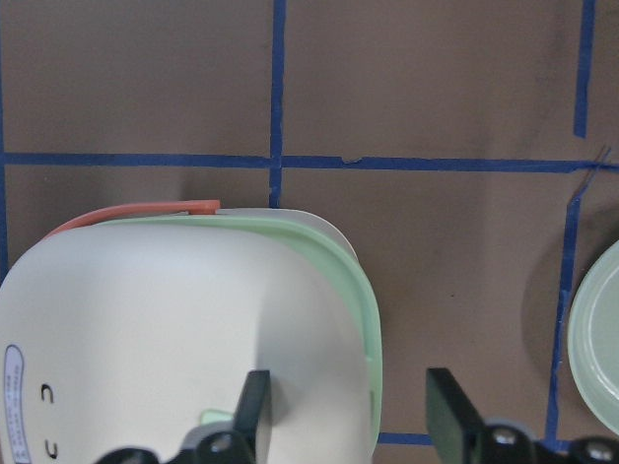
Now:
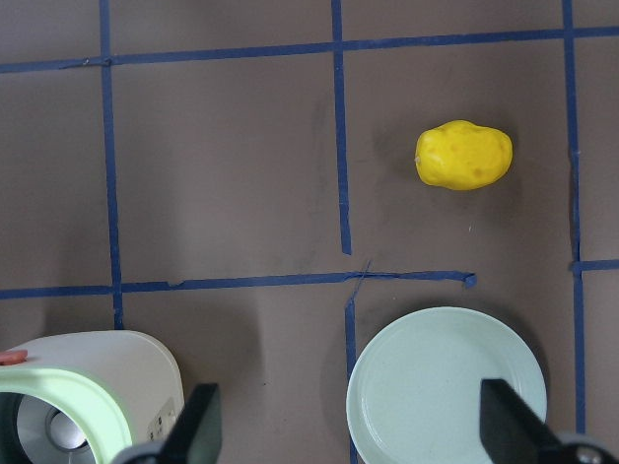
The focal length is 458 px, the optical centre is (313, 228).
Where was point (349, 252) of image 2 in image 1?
[583, 135]
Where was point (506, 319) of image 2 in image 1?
out of view
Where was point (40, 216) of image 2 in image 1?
[185, 60]
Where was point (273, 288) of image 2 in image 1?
[477, 174]
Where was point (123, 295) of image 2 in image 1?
[283, 170]
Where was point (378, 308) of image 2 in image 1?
[612, 211]
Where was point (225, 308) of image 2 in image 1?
[411, 196]
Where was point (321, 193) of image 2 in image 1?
[556, 53]
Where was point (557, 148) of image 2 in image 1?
out of view
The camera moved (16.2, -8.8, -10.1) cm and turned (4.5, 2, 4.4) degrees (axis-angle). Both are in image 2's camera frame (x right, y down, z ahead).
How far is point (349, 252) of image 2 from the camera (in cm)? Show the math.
Same point in image 1: (583, 135)
Lens distortion: small
Without the rotation = (583, 135) rotated by (-4.5, -2, -4.4) degrees = (552, 154)
Parallax in x = 552 − 349 = 203 px
Pixels from centre = 552 − 313 = 239 px
Depth = (focal length × move right − pixels from centre × move ahead) ÷ parallax = (458 × 16.2 − 239 × (-10.1)) ÷ 203 = (7419.6 − (-2413.9)) ÷ 203 = 9833.5 ÷ 203 = 48.4 cm
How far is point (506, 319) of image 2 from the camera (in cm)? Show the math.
Same point in image 1: out of view, so can't triangulate
Depth ≈ 48.2 cm
